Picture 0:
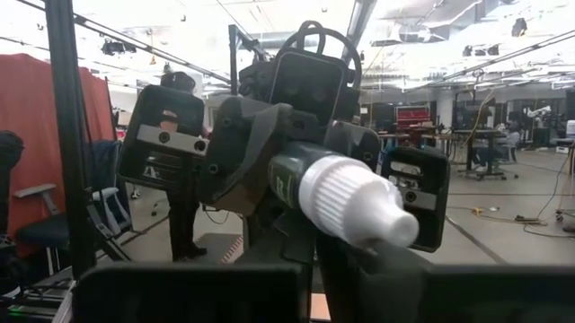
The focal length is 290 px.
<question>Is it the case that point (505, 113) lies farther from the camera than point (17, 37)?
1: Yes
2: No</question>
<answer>1</answer>
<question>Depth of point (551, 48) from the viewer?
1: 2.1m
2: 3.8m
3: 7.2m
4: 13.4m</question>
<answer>2</answer>
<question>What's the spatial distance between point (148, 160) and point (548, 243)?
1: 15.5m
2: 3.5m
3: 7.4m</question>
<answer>2</answer>
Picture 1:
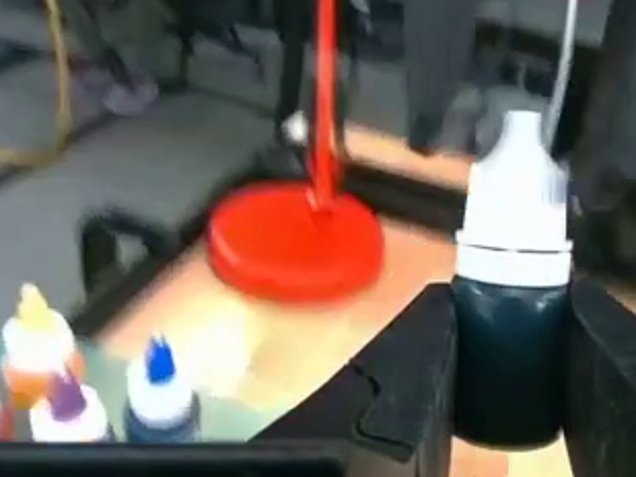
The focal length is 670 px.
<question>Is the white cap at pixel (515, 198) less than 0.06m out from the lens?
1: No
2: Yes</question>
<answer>1</answer>
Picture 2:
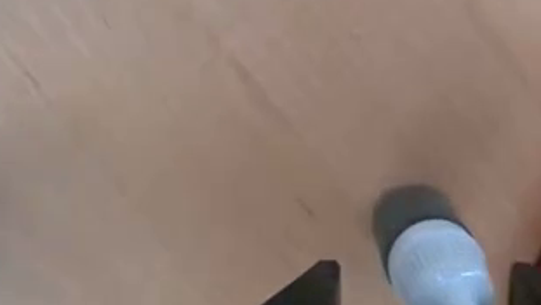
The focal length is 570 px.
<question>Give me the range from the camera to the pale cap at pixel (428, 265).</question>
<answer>0.1m.</answer>
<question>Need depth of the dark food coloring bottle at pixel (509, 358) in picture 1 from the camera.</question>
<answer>0.1m.</answer>
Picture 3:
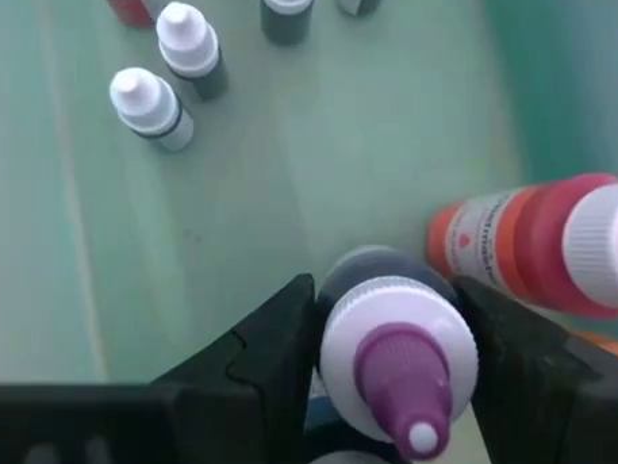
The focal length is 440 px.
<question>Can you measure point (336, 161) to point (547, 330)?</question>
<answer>0.1m.</answer>
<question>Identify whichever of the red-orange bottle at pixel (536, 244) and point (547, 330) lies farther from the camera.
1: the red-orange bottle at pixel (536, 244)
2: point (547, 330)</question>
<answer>1</answer>
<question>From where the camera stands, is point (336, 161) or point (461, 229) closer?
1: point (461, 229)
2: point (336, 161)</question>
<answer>1</answer>
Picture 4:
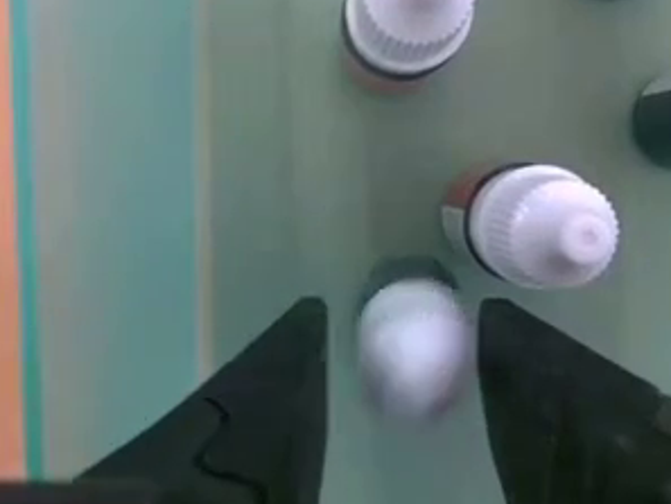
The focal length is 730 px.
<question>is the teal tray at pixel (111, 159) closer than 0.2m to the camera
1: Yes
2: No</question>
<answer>1</answer>
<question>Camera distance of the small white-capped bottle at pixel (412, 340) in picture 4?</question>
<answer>0.1m.</answer>
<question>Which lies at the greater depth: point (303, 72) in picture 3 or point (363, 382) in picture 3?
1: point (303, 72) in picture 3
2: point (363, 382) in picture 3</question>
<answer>1</answer>
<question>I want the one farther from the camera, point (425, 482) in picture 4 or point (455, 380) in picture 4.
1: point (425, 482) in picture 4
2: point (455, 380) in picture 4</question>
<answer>1</answer>
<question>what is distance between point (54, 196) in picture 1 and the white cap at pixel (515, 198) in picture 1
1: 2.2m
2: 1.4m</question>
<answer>1</answer>
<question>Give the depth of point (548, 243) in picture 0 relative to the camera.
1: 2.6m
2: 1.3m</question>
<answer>1</answer>
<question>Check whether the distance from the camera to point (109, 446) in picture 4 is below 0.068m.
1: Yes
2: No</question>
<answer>2</answer>
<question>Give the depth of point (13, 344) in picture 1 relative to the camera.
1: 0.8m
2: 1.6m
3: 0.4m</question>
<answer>3</answer>
